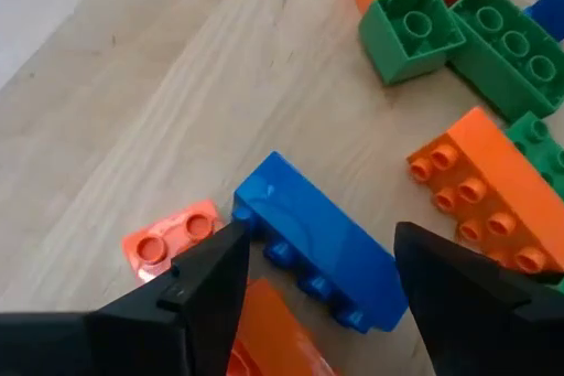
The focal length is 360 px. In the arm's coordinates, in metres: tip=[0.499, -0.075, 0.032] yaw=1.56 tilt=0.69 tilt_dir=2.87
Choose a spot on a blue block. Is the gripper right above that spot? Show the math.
Blue block: pixel (313, 249)
Spot straight below the gripper: (321, 243)
Offset right in the picture ≈ -0.002 m
Offset up in the picture ≈ -0.002 m
Picture right, in the arm's axes = (cos(yaw), sin(yaw)) = (cos(1.56), sin(1.56)) = (0.011, 1.000)
Picture up, in the arm's axes = (-sin(yaw), cos(yaw)) = (-1.000, 0.011)
Move = offset right × picture right + offset up × picture up = -0.002 × (0.011, 1.000) + (-0.002) × (-1.000, 0.011) = (0.002, -0.002) m
New position = tip + move = (0.499, -0.075) + (0.002, -0.002) = (0.501, -0.077) m
Distance to move = √(0.002² + (-0.002)²) = 0.003 m
Lined up (within 0.02 m)? 0.003 < 0.02, so yes
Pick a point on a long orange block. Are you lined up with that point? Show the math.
Long orange block: pixel (489, 194)
Spot straight below the gripper: (321, 243)
Offset right in the picture ≈ 0.065 m
Offset up in the picture ≈ 0.020 m
Picture right, in the arm's axes = (cos(yaw), sin(yaw)) = (cos(1.56), sin(1.56)) = (0.011, 1.000)
Picture up, in the arm's axes = (-sin(yaw), cos(yaw)) = (-1.000, 0.011)
Move = offset right × picture right + offset up × picture up = 0.065 × (0.011, 1.000) + 0.020 × (-1.000, 0.011) = (-0.019, 0.065) m
New position = tip + move = (0.499, -0.075) + (-0.019, 0.065) = (0.480, -0.010) m
Distance to move = √((-0.019)² + 0.065²) = 0.068 m
Lined up (within 0.02 m)? 0.068 ≥ 0.02, so no
